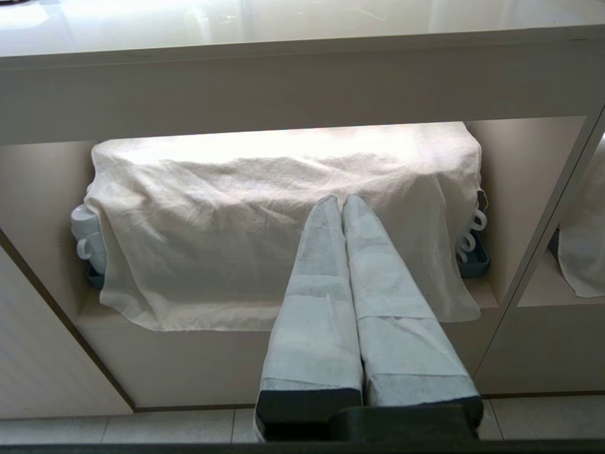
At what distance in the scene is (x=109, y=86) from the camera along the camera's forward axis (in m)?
0.46

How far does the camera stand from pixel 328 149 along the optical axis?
799 mm

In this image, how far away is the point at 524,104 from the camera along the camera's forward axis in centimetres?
48.7

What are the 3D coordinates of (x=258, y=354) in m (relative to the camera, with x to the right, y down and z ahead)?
(-0.093, 0.267, 0.865)

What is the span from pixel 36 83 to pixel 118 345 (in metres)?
0.56

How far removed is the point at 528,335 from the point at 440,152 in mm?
426

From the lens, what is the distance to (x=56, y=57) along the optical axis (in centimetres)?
43.6

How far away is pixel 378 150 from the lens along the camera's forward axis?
779mm

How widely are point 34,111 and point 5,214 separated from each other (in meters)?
0.23

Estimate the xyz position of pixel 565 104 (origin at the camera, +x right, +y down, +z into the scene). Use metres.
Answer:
(0.316, -0.147, 0.489)

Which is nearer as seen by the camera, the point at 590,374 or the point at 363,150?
the point at 363,150

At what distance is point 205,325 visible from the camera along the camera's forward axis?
2.553 feet

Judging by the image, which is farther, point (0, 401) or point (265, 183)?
point (0, 401)

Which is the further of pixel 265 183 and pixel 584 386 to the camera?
pixel 584 386

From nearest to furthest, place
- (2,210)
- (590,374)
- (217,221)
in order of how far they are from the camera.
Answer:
(2,210) → (217,221) → (590,374)

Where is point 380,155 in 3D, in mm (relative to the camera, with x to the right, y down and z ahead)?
(146, -134, 767)

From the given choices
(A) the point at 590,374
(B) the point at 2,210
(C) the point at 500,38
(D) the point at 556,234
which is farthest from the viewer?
(A) the point at 590,374

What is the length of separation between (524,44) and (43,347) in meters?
0.94

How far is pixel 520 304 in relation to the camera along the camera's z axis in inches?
30.54

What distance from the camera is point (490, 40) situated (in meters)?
0.43

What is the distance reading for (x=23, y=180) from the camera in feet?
2.18

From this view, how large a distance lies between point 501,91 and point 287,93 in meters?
0.25

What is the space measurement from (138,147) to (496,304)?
29.63 inches
